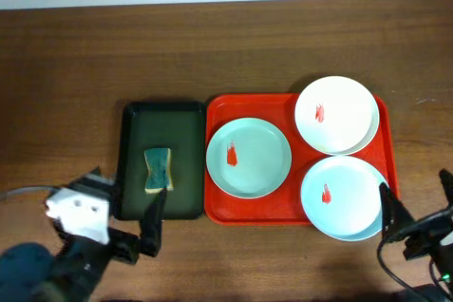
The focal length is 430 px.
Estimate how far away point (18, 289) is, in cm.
38.9
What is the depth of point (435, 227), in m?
0.529
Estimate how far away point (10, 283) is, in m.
0.393
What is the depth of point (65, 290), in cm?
43.4
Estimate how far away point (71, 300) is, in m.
0.462
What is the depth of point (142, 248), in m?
0.550
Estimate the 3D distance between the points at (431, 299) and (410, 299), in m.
0.032
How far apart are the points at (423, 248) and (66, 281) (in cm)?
41.8
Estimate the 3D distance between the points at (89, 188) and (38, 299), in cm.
20.3
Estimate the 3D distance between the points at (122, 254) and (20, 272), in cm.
14.1
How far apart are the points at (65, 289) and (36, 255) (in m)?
0.049
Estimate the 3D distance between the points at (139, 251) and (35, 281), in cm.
15.8
